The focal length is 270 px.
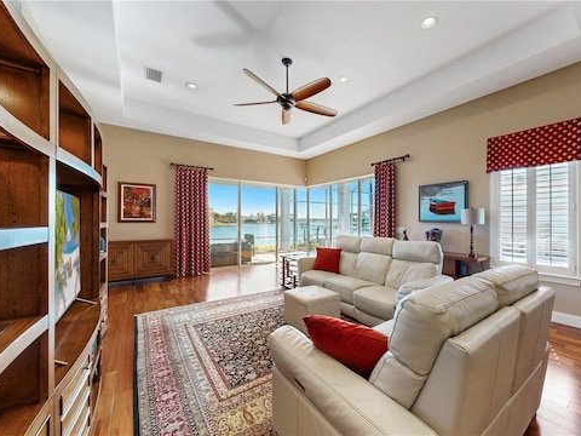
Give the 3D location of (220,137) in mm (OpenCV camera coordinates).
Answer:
(-1423, -1700, 5862)

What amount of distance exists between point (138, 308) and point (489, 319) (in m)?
4.14

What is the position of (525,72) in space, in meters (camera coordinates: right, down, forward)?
(2.84, -1.75, 2.97)

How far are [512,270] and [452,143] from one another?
338 centimetres

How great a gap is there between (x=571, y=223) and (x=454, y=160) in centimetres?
170

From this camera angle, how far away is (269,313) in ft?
11.5

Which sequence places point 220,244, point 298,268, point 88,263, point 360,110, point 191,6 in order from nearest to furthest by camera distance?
point 88,263, point 191,6, point 298,268, point 360,110, point 220,244

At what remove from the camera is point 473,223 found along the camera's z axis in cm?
352

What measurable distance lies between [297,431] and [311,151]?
6188mm

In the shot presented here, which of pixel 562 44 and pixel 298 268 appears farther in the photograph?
pixel 298 268

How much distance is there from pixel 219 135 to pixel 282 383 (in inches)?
208

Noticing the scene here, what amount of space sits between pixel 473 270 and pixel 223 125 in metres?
5.33

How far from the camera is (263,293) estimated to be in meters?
4.44

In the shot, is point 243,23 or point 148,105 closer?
point 243,23

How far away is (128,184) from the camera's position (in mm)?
5627

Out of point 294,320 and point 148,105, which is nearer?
point 294,320

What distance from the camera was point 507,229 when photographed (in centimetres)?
344

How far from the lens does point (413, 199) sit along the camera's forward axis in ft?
15.6

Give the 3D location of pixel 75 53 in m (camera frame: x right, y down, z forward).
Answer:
(-2.30, -1.78, 3.17)

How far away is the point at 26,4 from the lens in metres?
2.41

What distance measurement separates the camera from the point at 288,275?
4874 millimetres

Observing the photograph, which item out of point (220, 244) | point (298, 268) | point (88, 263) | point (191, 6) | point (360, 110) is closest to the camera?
point (88, 263)

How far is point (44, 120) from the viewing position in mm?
1123
